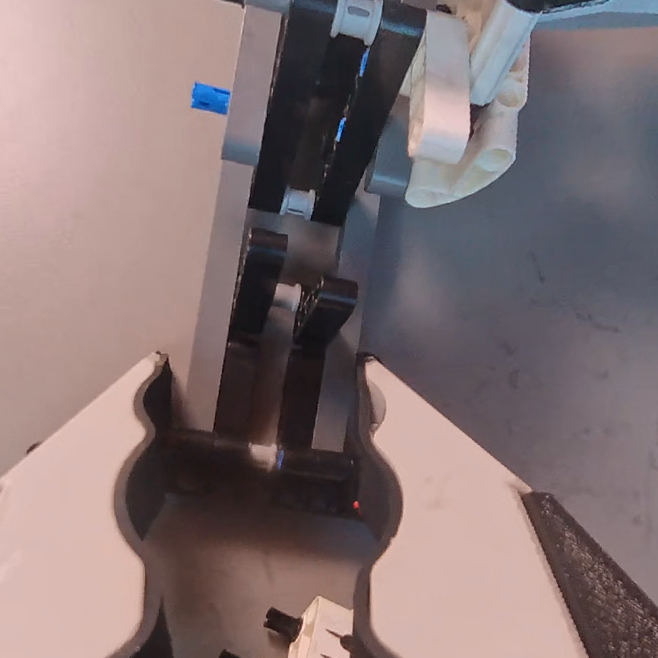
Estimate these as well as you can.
Now find how far the spot at <67, 536> is from the spot at <66, 382>. (in centimeters) -> 7.2 cm.
Give the depth of the spot at <427, 42> relative to the camera. (in centimeters) -> 11.6 cm.
Let me check the distance from the spot at <335, 191> to the spot at <317, 486>. (in centimeters) -> 6.6 cm.
What distance is the spot at <335, 191> from the camera at? (in centimeters) -> 14.0 cm.
Looking at this photo, would you say the spot at <621, 625> is nearer to the camera than the spot at <66, 382>? (Y/N) -> Y.
Identify the one closer to the camera: the spot at <317, 486> or the spot at <67, 536>. -> The spot at <67, 536>.
the depth at the spot at <280, 484>? (in centimeters) -> 13.5 cm.
